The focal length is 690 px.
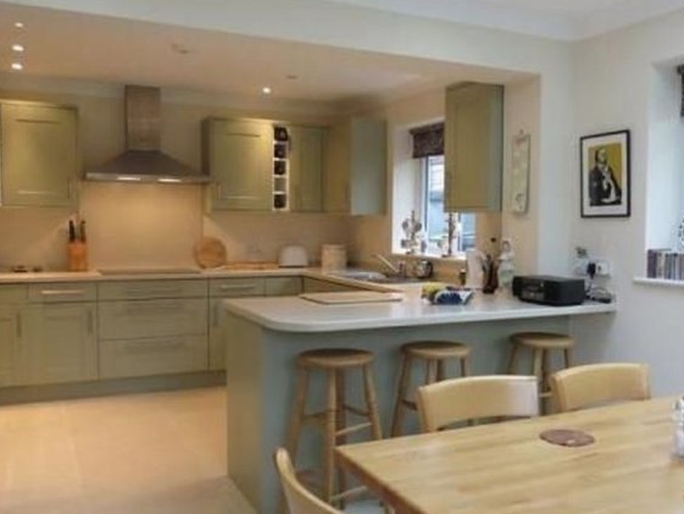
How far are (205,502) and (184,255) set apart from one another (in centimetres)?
311

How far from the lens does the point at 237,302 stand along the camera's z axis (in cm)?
343

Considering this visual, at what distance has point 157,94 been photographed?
5662 millimetres

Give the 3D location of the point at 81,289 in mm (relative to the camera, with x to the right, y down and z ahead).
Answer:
(-1870, 239, 5124)

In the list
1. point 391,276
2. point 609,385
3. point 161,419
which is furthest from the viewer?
point 391,276

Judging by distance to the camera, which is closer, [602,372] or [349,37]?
[602,372]

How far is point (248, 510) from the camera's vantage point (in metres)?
3.15

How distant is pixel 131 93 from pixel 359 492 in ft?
12.6

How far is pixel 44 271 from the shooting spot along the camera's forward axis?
5.52 meters

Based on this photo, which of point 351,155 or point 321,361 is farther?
point 351,155

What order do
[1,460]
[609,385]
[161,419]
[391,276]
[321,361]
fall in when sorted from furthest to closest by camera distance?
[391,276] > [161,419] > [1,460] > [321,361] > [609,385]

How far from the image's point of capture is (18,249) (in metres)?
5.54

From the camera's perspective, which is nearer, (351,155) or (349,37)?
(349,37)

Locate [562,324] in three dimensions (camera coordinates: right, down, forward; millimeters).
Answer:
(1250, 380, 3844)

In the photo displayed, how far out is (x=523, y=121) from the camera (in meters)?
4.04

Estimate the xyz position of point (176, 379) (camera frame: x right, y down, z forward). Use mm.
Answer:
(-1291, 955, 5503)

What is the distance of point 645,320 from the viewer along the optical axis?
3498 millimetres

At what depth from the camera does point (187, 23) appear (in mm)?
3098

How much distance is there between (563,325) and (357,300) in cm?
123

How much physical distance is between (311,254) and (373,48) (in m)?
3.29

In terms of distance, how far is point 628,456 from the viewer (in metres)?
1.62

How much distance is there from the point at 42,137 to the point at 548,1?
3.70 metres

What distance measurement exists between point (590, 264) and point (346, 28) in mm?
1824
